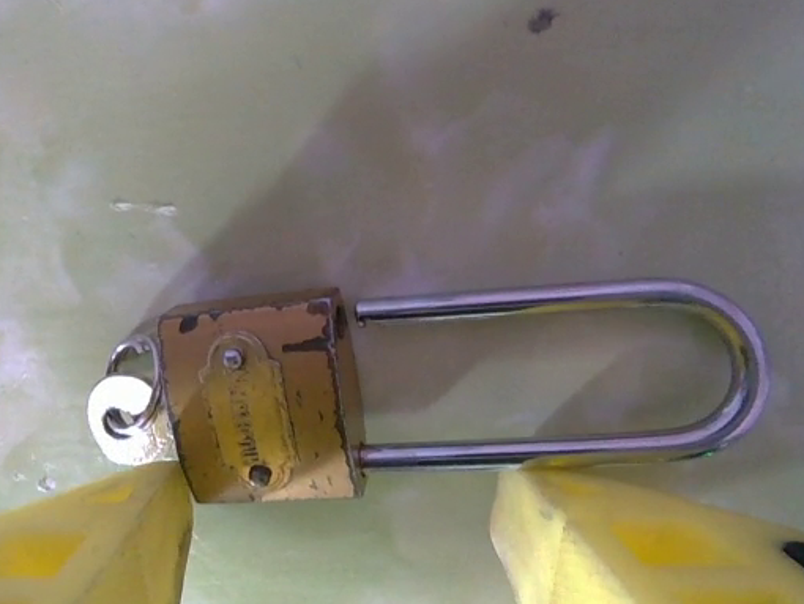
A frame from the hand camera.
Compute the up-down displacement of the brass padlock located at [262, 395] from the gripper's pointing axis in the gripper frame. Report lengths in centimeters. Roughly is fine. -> up: 2 centimetres
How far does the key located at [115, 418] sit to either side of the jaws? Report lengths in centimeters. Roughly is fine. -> left: 4 centimetres
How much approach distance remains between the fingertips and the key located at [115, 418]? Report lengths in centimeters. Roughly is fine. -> 1 centimetre
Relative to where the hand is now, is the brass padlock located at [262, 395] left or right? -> left
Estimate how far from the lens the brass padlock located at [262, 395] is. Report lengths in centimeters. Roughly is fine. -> 8 centimetres
